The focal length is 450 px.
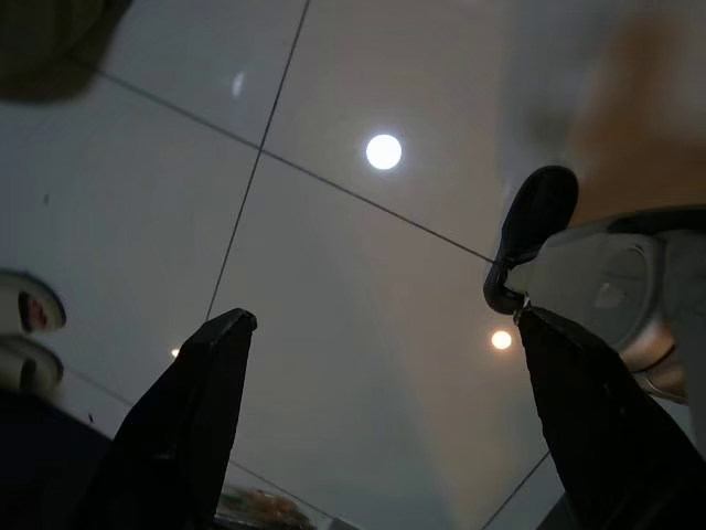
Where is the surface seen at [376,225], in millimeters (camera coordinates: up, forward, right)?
(56, 662, 26)

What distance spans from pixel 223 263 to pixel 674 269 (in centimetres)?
65.5

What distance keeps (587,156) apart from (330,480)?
68.9 cm

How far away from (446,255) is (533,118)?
0.212 metres

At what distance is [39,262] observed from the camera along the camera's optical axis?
84.2 centimetres

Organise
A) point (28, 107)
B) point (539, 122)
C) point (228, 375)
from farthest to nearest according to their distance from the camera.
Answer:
point (28, 107) > point (539, 122) > point (228, 375)

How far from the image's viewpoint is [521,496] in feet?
2.425

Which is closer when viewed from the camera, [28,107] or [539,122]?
[539,122]

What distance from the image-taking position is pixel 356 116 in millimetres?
630

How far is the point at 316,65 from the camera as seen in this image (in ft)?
2.046

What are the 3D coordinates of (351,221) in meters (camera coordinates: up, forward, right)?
(0.063, 0.669, -0.011)

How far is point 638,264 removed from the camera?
233 mm

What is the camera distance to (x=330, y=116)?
0.638 m

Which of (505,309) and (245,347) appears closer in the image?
(245,347)

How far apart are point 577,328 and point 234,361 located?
2.88 inches

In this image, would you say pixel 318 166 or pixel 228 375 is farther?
pixel 318 166

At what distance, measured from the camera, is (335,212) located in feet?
2.206

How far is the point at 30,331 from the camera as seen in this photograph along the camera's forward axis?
33.92 inches

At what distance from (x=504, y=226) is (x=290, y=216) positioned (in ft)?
1.028

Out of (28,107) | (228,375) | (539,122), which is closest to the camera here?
(228,375)

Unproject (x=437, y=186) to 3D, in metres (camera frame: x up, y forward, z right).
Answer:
(0.108, 0.626, 0.109)

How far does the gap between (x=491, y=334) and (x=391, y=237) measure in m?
0.204

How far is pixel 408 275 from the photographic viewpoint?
0.669 m
